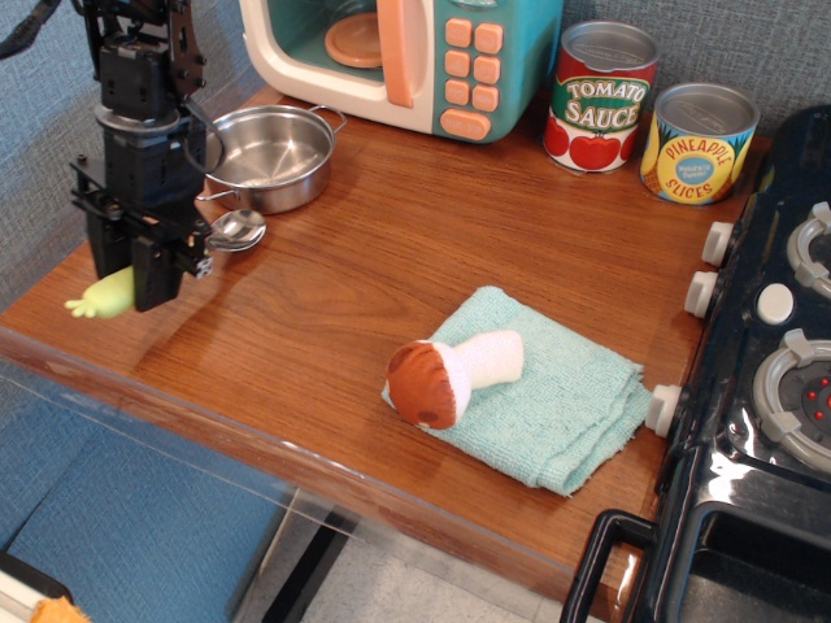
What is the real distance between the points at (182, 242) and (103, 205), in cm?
5.1
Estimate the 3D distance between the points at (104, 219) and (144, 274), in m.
0.040
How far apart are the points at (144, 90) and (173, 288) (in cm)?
12.0
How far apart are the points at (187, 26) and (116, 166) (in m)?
0.083
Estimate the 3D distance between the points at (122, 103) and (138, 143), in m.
0.020
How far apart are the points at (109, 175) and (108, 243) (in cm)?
4.5
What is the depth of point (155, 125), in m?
0.394
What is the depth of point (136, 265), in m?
0.428
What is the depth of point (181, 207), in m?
0.424
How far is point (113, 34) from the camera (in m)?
0.397
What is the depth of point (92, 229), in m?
0.439
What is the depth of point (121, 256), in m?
0.458
